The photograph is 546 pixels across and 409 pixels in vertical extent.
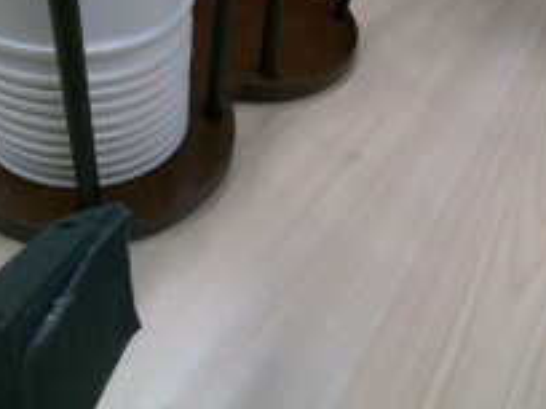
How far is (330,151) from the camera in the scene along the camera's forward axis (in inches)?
9.50

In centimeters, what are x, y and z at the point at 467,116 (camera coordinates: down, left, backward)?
(-4.2, -9.1, -26.9)

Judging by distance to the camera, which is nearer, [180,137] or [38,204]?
[38,204]

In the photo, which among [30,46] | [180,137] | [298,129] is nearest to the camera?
[30,46]

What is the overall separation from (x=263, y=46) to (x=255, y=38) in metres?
0.031

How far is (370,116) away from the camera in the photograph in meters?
0.260

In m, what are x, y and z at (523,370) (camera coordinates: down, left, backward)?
(0.053, -0.081, -0.184)

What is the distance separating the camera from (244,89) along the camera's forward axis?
0.813ft

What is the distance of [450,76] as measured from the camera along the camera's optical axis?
0.289 m

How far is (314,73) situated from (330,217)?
7.5 cm

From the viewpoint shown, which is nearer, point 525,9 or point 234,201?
point 234,201

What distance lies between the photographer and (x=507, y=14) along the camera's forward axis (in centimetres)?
33.8

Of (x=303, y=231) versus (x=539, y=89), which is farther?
(x=539, y=89)

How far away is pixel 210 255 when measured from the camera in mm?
199

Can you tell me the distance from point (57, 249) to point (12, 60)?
10.1 centimetres

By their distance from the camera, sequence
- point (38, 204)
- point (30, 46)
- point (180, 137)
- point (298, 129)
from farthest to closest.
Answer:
point (298, 129), point (180, 137), point (38, 204), point (30, 46)

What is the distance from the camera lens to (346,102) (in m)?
0.263

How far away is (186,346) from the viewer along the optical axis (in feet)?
0.579

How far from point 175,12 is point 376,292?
4.37 inches

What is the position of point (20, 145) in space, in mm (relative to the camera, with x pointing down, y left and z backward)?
(-19, 79, -185)

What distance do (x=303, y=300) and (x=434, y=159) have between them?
0.313 feet

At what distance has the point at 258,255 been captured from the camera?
0.202 meters

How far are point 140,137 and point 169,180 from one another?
0.021 meters
